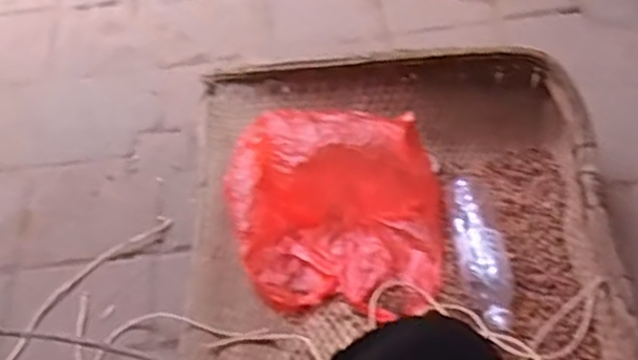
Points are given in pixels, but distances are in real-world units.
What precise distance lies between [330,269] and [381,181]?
14.1cm

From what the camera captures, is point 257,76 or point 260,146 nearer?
point 260,146

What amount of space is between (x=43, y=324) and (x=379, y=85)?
593 mm

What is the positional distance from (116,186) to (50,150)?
18.2 cm

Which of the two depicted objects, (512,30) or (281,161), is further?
(512,30)

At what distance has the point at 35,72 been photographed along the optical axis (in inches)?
55.72

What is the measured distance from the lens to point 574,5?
4.824 feet

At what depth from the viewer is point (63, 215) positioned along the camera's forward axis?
122.9 cm

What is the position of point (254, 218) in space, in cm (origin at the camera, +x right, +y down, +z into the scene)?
(-9.0, 5.4, 108.0)

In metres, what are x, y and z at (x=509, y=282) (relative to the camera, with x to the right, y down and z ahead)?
(0.246, 0.132, 1.006)

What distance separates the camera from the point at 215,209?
3.633 feet

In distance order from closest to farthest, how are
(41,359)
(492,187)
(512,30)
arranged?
(41,359) < (492,187) < (512,30)

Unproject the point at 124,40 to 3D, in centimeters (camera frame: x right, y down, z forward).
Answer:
(-36.0, -25.7, 145.2)

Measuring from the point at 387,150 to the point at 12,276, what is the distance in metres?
0.56

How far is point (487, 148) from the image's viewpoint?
1.20 metres

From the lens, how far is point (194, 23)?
150.0 cm

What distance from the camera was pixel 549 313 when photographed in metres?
0.99

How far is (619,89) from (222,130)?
641 mm

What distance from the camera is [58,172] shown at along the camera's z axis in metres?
1.22

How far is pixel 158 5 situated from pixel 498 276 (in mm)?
880

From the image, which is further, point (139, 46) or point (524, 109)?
point (139, 46)

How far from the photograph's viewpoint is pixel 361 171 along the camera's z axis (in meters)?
1.08

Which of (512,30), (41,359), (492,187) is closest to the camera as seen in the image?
(41,359)
